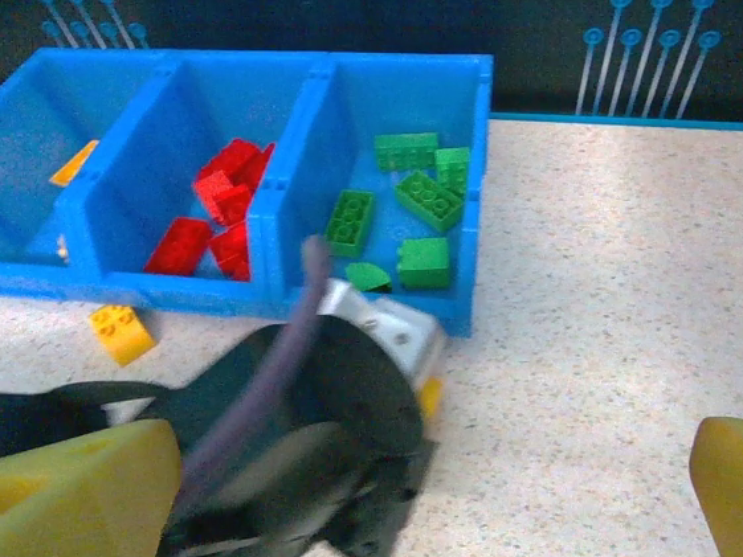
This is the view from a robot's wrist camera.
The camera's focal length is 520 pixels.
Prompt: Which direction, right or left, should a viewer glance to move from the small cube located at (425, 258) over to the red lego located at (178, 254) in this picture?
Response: Left.

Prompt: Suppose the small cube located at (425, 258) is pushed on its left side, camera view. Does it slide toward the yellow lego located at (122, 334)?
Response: No.

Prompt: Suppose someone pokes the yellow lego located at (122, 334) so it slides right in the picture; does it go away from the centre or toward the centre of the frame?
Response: Toward the centre.

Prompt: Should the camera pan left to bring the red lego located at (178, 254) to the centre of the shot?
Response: Yes.

